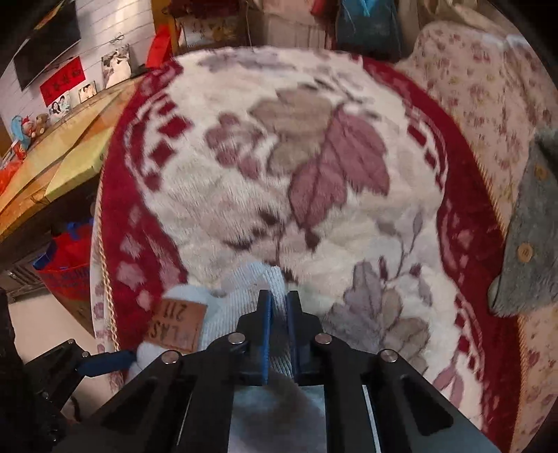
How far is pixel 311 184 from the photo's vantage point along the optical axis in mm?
178

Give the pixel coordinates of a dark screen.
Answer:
(45,41)

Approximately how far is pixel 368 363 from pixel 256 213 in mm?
141

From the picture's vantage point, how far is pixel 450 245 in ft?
0.689

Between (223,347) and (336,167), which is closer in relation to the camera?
(223,347)

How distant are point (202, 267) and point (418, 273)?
0.228 meters

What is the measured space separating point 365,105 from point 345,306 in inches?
8.65

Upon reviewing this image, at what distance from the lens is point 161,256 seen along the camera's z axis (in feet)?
0.559

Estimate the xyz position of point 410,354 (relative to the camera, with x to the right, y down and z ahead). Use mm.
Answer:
(127, 109, 152)

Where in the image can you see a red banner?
[62, 81]

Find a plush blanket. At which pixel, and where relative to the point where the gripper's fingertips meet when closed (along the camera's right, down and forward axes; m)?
(314, 181), offset (0.032, -0.087, 0.049)

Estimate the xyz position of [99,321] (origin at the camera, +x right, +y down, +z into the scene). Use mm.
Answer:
(-195, 90, 164)

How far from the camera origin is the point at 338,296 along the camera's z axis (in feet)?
0.595

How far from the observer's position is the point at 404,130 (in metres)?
0.193

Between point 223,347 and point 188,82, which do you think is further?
point 188,82

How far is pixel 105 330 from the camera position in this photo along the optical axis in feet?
0.520

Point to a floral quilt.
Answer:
(488,104)

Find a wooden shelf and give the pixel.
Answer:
[52,153]

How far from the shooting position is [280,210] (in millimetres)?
180

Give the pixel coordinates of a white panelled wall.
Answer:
(104,35)

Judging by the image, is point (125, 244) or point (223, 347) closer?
point (223, 347)

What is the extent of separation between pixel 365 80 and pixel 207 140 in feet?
0.817

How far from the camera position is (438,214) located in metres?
0.211
